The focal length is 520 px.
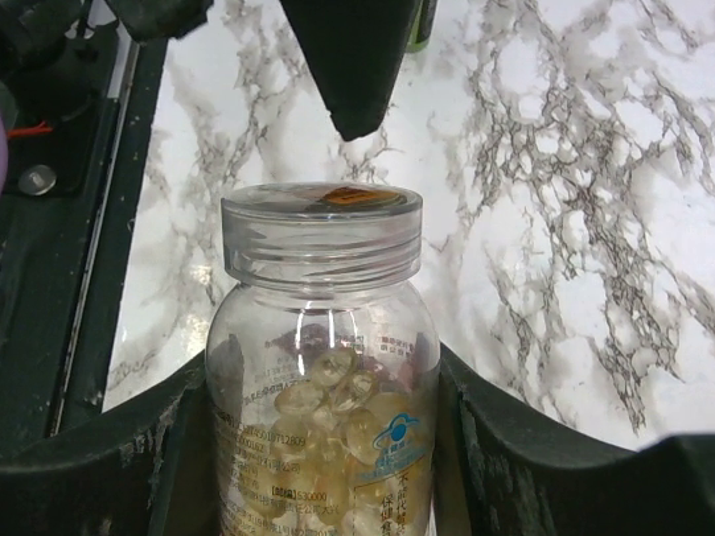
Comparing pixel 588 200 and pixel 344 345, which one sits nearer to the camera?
pixel 344 345

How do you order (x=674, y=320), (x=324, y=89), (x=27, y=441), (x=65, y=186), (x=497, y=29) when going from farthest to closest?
(x=497, y=29), (x=65, y=186), (x=674, y=320), (x=27, y=441), (x=324, y=89)

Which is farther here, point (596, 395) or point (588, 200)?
point (588, 200)

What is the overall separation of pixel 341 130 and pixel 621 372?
33.1 cm

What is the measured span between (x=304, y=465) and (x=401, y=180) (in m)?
0.381

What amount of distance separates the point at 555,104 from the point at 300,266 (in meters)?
0.484

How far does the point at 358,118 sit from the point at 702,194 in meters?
0.438

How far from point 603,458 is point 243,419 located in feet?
0.198

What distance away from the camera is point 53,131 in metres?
0.455

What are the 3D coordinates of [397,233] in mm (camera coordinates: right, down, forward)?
(7, -6, 91)

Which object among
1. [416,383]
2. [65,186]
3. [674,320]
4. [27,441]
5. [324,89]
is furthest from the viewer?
[65,186]

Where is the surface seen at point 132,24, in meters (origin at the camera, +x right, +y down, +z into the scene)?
(-0.026, -0.028, 0.060)

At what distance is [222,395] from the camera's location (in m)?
0.099

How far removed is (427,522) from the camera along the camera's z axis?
11.3cm

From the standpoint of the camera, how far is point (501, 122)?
487 millimetres

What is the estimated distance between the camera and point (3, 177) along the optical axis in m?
0.409

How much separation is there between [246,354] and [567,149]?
45.3 cm

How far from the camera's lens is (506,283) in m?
0.412

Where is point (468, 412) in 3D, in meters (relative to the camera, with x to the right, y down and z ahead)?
(0.019, 0.025, 0.091)

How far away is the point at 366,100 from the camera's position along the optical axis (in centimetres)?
14.4

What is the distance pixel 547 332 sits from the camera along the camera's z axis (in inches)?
15.56

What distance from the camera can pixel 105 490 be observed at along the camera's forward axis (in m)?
0.064

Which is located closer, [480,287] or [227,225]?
[227,225]
